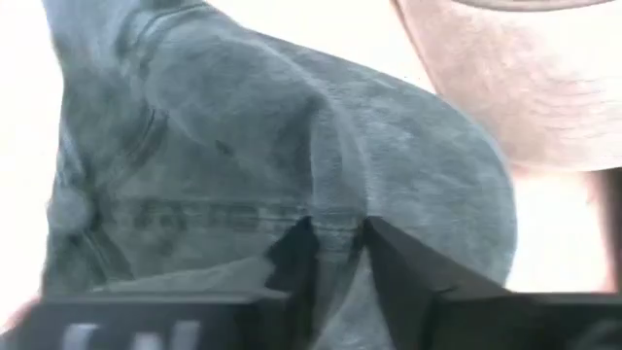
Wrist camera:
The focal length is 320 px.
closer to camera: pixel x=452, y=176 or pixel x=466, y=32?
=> pixel x=452, y=176
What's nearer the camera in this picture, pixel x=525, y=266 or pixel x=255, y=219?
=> pixel x=255, y=219
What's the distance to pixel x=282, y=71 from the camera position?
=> 123 mm
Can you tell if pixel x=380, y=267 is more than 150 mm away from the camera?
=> no
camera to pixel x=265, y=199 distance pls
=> 124 mm
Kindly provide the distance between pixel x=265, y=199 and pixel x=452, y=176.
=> 78 mm
